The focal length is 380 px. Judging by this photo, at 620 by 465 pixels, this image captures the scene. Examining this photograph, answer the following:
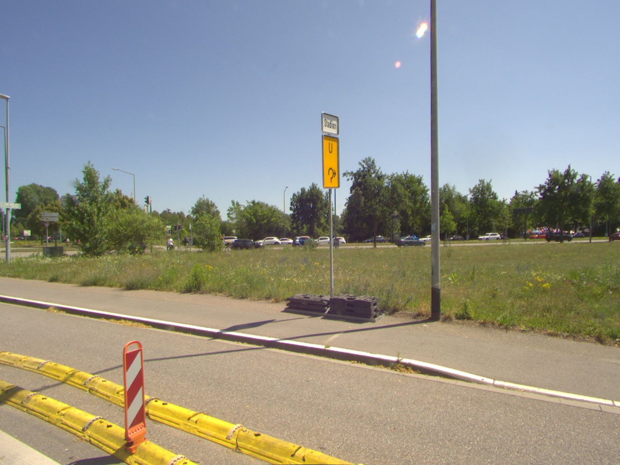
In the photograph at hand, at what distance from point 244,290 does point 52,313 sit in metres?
4.10

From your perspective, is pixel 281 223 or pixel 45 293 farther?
pixel 281 223

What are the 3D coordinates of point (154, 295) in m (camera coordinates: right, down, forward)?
(-3.95, 1.52, 9.57)

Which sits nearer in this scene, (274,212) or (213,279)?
(213,279)

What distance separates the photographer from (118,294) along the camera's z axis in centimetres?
976

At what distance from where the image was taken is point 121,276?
12119 millimetres

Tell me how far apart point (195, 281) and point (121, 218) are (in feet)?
60.1

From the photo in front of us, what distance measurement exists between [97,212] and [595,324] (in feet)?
84.7

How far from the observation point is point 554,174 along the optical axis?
5613 centimetres

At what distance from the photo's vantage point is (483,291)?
30.0ft

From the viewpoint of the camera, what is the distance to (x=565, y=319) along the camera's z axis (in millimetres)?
5927

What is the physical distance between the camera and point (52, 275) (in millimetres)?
13196

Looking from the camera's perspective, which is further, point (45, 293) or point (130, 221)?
point (130, 221)

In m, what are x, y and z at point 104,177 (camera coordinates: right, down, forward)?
(-13.48, -3.46, 24.85)

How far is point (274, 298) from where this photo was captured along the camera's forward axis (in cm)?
844

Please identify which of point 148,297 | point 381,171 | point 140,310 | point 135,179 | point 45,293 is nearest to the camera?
point 140,310

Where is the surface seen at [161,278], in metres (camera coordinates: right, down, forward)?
(-4.27, 1.26, 10.85)

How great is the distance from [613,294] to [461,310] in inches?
158

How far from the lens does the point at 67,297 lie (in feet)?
31.2

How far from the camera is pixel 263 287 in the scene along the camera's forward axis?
8638 millimetres

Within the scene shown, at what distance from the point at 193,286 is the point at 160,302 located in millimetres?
1378

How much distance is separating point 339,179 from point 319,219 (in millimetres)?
65193

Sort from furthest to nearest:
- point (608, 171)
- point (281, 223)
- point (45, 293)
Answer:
point (281, 223), point (608, 171), point (45, 293)
